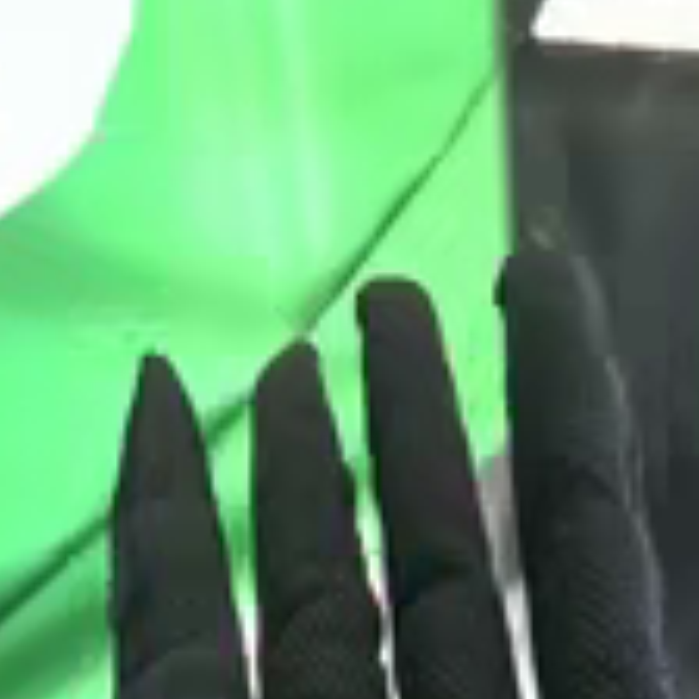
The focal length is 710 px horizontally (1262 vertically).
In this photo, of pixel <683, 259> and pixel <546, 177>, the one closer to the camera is pixel <683, 259>.
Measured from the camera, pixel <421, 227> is 147 cm away.
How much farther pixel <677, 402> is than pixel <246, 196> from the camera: 108 cm.
